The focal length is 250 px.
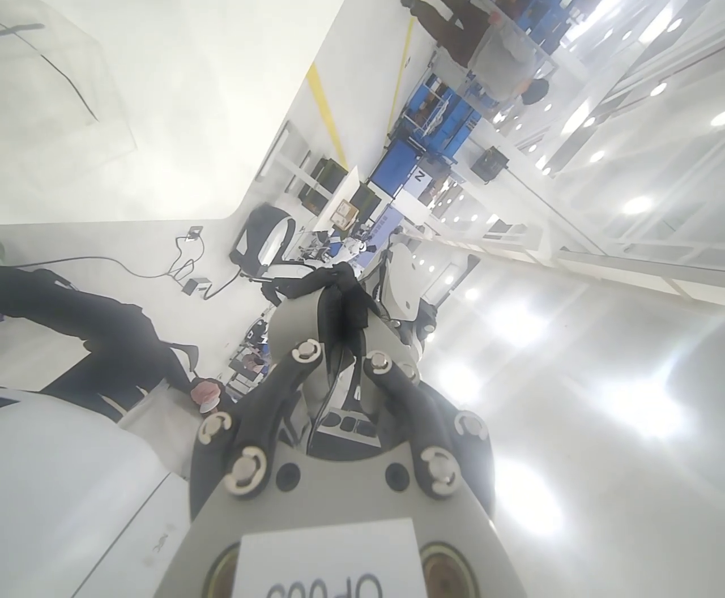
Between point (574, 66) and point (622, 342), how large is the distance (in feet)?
14.943

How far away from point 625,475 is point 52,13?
5955 mm

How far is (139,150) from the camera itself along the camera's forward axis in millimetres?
311

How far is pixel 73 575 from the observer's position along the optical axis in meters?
0.242

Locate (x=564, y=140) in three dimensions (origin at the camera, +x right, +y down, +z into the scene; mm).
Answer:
(4024, -2920, 4698)

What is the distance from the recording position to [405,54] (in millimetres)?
3056

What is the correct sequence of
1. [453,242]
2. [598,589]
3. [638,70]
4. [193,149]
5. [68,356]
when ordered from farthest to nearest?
[453,242] → [638,70] → [598,589] → [68,356] → [193,149]

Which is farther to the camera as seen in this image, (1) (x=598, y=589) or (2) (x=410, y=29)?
(1) (x=598, y=589)

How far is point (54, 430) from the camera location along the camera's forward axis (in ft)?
1.002

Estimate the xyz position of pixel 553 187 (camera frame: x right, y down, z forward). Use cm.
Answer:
(378.5, -203.6, 467.8)

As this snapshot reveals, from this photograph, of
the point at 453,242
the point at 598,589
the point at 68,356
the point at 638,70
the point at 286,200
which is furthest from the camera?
the point at 453,242

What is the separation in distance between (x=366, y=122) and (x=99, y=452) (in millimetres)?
4003

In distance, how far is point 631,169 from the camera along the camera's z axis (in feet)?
13.679

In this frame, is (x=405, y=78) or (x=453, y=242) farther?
(x=453, y=242)

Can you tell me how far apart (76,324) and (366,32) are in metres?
2.639

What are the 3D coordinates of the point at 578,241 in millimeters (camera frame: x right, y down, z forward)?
(4233, -1024, 4651)

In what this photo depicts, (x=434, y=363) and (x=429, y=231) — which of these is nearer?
(x=434, y=363)

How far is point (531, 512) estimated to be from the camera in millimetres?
4020

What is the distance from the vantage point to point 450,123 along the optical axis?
4.704 metres

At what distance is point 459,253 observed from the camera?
273.36 inches

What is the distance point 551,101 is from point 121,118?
6654 mm

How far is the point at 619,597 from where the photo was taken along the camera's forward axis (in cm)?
319.9

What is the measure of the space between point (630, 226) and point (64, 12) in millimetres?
6300
